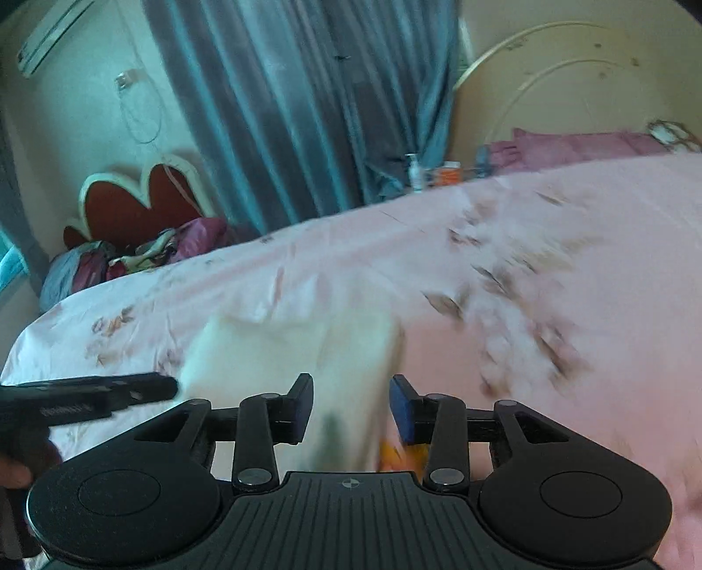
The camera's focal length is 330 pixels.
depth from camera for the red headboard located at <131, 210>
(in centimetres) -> 162.9
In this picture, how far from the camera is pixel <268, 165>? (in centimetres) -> 145.5
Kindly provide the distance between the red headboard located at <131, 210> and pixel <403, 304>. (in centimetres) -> 200.6
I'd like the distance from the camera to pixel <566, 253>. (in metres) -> 0.293
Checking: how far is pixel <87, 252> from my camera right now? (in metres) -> 1.531
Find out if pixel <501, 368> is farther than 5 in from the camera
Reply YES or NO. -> YES.
